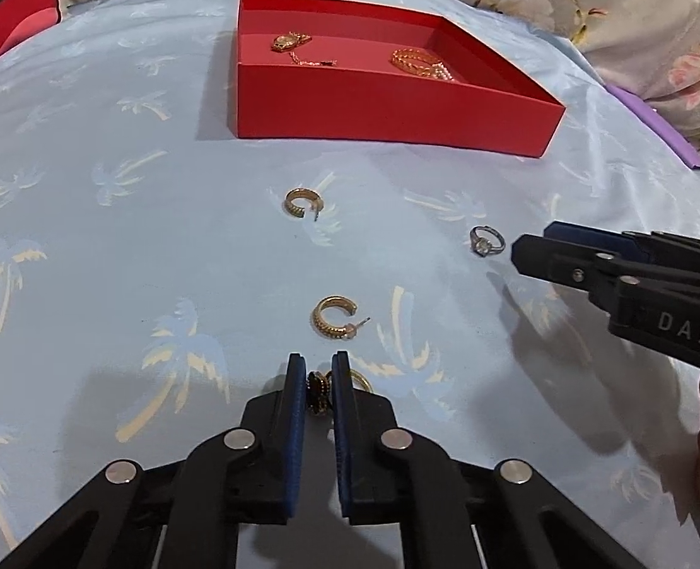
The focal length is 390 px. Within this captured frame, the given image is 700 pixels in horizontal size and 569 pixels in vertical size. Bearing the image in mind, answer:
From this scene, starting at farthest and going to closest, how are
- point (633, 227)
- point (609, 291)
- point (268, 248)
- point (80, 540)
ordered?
1. point (633, 227)
2. point (268, 248)
3. point (609, 291)
4. point (80, 540)

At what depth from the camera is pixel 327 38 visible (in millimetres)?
372

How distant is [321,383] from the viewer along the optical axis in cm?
13.0

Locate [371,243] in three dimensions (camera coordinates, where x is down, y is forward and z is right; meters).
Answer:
(-0.019, 0.181, 0.010)

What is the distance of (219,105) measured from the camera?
24.1 centimetres

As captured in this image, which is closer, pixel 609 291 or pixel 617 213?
pixel 609 291

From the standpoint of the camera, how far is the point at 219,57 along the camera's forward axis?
30.1 cm

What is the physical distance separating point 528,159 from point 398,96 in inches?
5.14

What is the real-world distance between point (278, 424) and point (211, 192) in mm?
138

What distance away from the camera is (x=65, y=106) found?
0.218m

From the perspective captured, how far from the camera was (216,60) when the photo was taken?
297 millimetres

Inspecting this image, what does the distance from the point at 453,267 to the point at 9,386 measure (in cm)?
20.0

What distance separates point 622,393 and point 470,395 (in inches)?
3.60

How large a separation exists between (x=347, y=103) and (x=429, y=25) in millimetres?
285

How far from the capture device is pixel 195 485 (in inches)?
2.32

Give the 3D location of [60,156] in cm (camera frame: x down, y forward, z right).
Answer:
(-7.8, 18.1, -17.8)

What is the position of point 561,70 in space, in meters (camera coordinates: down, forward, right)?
(-0.326, 0.476, 0.342)

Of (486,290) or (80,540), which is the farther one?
(486,290)

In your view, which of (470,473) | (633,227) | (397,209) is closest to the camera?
(470,473)

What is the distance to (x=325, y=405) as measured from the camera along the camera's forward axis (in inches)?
5.00

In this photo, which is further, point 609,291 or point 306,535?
point 609,291

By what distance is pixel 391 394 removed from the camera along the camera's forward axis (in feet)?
0.447

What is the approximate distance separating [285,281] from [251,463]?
0.095 metres
